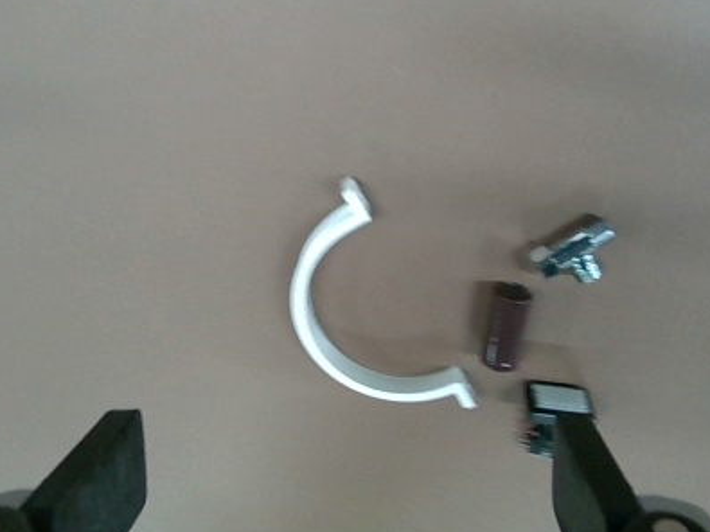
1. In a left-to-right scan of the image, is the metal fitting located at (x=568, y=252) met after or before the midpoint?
after
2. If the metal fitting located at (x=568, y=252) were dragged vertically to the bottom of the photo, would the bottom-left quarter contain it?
no
